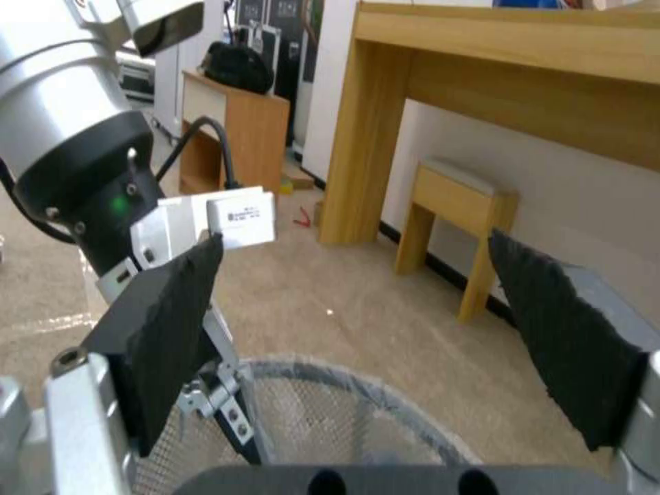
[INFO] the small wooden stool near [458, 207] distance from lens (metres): 1.23
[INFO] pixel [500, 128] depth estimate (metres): 1.33
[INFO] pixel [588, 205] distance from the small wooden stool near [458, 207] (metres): 0.40
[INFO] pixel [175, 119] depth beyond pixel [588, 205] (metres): 1.21
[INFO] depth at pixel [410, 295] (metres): 1.34
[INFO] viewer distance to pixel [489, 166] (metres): 1.37
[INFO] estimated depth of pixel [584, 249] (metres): 1.12
